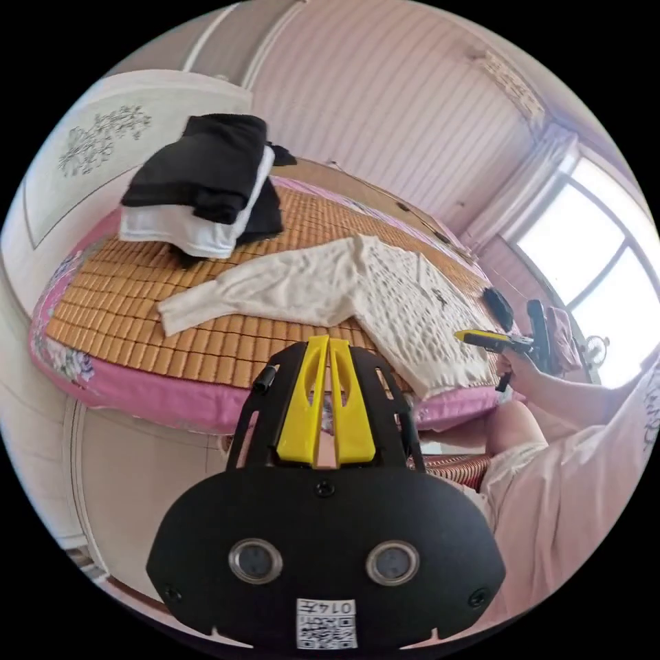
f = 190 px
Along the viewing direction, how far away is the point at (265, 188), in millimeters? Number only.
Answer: 352
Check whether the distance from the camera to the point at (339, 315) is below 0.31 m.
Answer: nope
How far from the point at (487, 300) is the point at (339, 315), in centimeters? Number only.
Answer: 122.4
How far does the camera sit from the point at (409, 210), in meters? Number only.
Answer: 1.488
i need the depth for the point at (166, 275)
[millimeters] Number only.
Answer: 293
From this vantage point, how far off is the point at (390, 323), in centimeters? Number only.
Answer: 45.0
